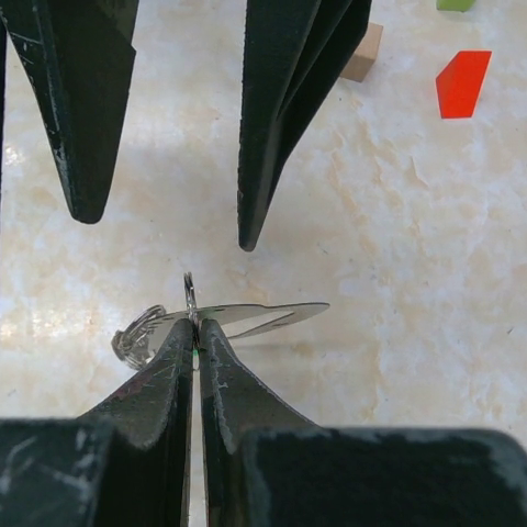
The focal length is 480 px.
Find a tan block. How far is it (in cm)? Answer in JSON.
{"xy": [363, 63], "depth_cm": 34.9}
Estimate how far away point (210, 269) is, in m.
0.336
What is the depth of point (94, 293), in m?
0.329
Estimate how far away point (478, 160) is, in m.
0.362
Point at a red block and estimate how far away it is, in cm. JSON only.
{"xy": [461, 77], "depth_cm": 35.0}
